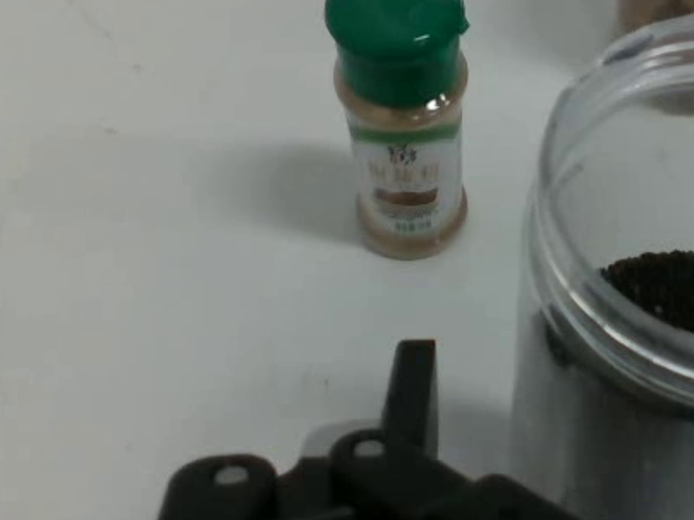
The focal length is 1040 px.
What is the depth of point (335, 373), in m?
0.324
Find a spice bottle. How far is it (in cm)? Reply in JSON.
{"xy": [397, 21], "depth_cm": 26.7}
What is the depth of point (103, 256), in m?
0.345
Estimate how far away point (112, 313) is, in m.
0.334
